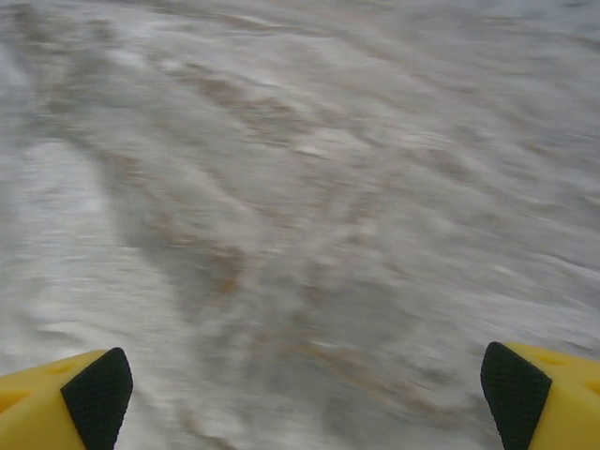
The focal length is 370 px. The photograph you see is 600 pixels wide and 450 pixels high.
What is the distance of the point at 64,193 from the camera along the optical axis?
0.22 m

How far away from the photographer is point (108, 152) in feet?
0.80

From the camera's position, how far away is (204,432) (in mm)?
172

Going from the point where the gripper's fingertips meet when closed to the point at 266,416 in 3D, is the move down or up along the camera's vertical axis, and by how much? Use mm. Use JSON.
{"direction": "down", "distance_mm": 59}

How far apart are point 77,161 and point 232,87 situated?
12.4cm

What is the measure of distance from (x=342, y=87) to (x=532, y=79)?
0.19 metres

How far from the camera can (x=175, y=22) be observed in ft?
1.04

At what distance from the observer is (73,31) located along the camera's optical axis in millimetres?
296

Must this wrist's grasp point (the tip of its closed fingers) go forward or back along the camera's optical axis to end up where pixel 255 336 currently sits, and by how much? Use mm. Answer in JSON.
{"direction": "forward", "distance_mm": 103}

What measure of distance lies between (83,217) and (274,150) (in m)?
0.13

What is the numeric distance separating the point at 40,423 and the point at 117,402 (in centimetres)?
2.6

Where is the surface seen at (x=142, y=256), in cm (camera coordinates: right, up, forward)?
(-9.2, -1.8, 21.1)

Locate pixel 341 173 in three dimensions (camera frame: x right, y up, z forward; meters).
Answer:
(0.028, 0.036, 0.257)

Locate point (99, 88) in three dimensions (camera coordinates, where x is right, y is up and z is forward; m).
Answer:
(-0.150, 0.102, 0.270)

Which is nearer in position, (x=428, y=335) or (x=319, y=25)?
(x=428, y=335)

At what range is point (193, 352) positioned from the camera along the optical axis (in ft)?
0.62

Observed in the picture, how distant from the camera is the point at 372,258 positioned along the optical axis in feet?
0.75

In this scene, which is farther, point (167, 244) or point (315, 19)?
point (315, 19)

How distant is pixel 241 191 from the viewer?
0.787 ft

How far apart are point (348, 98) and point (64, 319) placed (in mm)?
245

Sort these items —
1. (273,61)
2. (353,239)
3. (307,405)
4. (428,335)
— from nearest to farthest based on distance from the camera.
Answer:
(307,405)
(428,335)
(353,239)
(273,61)

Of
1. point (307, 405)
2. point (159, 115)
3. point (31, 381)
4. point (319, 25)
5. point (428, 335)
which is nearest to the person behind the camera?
point (31, 381)

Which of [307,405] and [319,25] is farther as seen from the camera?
[319,25]

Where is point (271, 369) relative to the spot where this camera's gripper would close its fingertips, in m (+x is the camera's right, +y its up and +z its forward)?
(-0.017, -0.040, 0.096)

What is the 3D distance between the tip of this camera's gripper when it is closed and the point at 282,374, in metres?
0.10

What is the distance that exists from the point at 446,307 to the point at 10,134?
301 mm

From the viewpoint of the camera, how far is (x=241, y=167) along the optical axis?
0.25 meters
